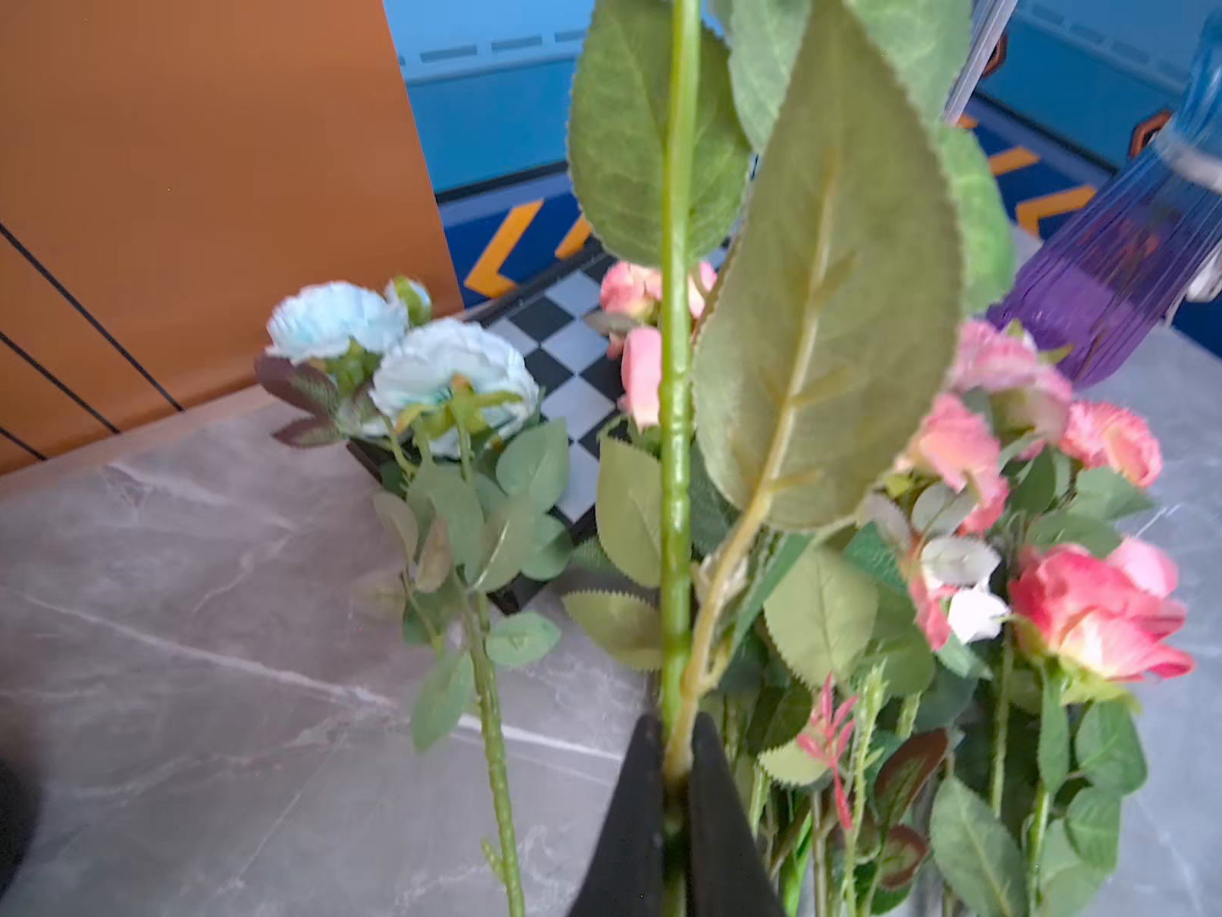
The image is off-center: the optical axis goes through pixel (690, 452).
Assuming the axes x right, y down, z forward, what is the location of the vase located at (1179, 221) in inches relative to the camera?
(12.7, -5.4, 13.0)

